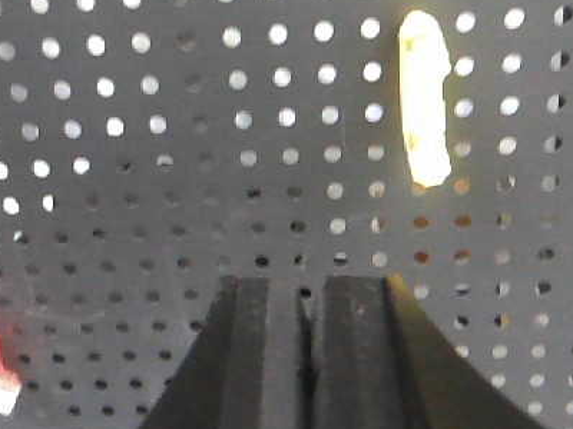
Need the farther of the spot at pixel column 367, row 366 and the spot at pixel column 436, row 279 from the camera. That's the spot at pixel column 436, row 279.
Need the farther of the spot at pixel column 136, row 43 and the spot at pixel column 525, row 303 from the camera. That's the spot at pixel column 525, row 303.
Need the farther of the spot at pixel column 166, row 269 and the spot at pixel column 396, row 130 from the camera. That's the spot at pixel column 166, row 269.
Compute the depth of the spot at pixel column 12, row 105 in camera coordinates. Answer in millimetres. I'd say 264 millimeters.
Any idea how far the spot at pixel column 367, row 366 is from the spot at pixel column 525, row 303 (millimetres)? That's roughly 220 millimeters.
